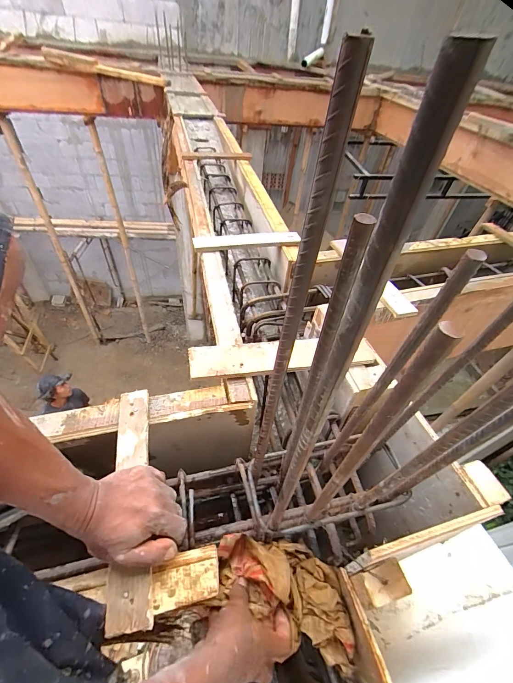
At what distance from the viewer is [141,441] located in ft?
1.431

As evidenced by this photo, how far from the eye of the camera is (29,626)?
0.291 metres

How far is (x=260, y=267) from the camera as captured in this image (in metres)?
1.037

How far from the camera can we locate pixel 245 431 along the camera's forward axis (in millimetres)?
564

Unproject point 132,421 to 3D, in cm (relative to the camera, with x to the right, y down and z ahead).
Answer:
(-18.5, 11.9, 45.5)

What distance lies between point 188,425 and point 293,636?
322 millimetres

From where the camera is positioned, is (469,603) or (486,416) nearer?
(486,416)

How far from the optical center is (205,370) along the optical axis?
20.63 inches

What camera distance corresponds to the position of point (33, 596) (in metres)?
0.303

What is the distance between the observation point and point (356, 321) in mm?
145

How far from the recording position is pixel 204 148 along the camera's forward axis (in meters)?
1.506

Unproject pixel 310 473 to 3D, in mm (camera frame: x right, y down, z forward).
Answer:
(90, 218, 504)

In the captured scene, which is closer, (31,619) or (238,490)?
(31,619)

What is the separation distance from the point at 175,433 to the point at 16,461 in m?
0.255

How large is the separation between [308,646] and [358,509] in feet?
0.932

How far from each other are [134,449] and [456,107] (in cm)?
46.5

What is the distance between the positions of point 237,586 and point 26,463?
33.0cm

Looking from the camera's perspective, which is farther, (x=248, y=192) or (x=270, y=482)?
(x=248, y=192)

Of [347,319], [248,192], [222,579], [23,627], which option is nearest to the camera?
[347,319]

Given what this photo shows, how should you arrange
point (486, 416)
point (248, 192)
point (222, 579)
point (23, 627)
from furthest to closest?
point (248, 192), point (222, 579), point (23, 627), point (486, 416)

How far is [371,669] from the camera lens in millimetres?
390

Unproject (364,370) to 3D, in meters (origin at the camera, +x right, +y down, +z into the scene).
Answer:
(0.205, 0.055, 0.578)

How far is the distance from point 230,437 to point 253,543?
0.179 m
